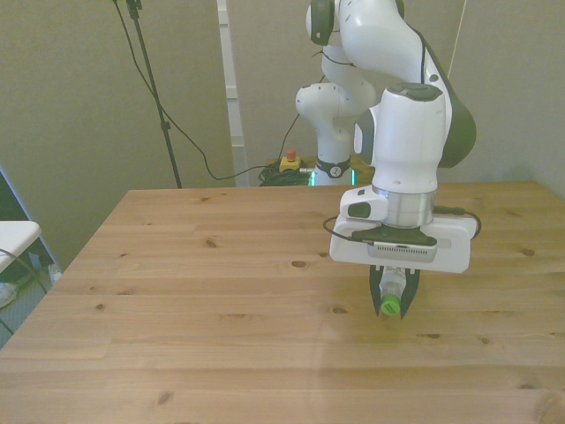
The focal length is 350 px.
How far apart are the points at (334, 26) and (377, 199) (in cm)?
47.1
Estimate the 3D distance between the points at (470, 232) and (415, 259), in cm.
8.1
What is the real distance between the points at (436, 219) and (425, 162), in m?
0.096
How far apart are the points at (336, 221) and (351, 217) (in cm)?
2.4
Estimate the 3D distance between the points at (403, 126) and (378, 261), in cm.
20.1
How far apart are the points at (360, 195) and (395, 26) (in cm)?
31.2
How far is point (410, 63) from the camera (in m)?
0.591
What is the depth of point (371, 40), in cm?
59.3
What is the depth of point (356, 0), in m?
0.608
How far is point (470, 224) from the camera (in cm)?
47.6
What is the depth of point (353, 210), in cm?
48.1
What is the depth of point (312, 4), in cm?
74.1
